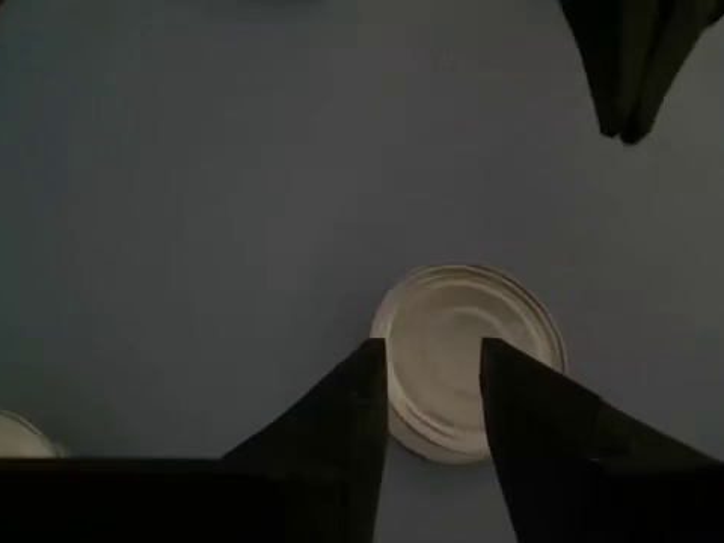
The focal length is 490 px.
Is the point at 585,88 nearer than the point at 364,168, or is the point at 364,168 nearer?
the point at 364,168

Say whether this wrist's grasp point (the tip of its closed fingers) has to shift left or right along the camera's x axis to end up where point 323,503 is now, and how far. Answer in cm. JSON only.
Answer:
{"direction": "left", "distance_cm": 2.0}

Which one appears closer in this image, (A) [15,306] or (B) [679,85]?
(A) [15,306]

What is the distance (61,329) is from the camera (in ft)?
0.715

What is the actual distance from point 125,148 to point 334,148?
0.113 m

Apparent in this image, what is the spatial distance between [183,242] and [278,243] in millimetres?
46

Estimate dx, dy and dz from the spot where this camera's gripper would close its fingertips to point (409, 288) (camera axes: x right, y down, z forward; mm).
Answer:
(8, -10, 140)

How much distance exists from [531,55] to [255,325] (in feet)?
0.964

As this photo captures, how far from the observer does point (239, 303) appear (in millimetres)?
236

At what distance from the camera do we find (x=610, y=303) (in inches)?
10.52

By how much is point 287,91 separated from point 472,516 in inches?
10.14

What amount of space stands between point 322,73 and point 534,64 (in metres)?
0.163

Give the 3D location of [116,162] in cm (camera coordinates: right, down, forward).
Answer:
(-12.9, -5.8, 26.5)

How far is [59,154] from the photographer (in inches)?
10.31

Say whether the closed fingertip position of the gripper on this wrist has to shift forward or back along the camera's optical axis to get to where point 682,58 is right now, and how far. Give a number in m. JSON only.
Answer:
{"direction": "forward", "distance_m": 0.030}

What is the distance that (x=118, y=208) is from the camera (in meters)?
0.251

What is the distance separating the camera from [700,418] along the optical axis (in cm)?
24.1

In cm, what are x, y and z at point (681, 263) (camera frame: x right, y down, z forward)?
(19.5, -0.5, 29.0)

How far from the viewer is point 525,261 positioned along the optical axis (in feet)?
0.897

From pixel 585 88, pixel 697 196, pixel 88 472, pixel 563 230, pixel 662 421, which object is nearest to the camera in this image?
pixel 88 472

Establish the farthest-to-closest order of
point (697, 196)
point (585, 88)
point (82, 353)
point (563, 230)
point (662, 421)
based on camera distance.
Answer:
point (585, 88) → point (697, 196) → point (563, 230) → point (662, 421) → point (82, 353)

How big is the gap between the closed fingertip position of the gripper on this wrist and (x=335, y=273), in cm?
14.7

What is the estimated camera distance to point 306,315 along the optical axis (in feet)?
0.781

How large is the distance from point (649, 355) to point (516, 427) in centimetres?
21.7

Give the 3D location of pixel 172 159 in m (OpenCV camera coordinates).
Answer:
(-0.102, -0.061, 0.271)

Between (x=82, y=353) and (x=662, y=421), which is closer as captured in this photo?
(x=82, y=353)

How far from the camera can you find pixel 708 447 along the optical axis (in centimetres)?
23.4
